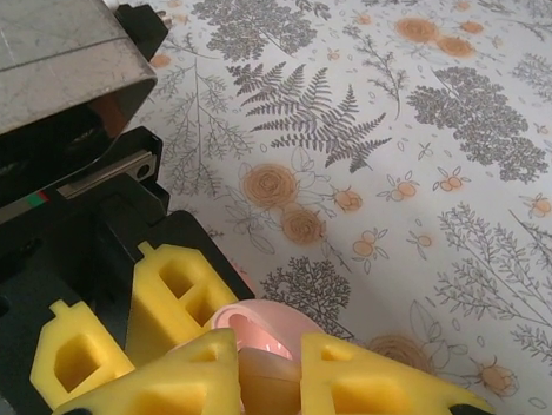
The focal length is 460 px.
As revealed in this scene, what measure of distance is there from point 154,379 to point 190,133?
0.307 metres

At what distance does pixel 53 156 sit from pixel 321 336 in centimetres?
6.3

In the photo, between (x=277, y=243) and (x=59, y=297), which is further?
(x=277, y=243)

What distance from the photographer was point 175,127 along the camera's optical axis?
1.203ft

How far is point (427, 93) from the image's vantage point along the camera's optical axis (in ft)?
1.288

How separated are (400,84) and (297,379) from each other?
1.171 feet

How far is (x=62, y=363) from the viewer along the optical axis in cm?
10.8

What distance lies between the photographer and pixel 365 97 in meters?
0.390

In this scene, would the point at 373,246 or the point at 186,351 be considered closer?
the point at 186,351

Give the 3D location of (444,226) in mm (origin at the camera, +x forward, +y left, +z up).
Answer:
(318, -115, -13)

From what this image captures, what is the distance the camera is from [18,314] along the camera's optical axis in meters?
0.107

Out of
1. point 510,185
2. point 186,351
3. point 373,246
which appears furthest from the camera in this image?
point 510,185

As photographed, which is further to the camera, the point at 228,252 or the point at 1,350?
the point at 228,252

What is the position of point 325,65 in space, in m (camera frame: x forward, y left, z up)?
(0.413, -0.045, 0.129)

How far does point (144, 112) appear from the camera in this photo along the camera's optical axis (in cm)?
37.7

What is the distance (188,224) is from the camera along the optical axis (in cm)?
14.1

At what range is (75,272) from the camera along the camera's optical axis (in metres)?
0.142

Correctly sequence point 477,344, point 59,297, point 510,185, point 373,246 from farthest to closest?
point 510,185, point 373,246, point 477,344, point 59,297

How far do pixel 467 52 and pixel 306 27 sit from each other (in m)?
0.154

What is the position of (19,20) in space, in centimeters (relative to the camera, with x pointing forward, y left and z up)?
(7.2, 4.2, 3.0)

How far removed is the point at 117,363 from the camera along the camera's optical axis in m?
0.113

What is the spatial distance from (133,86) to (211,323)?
0.234 ft

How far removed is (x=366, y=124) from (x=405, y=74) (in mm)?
75
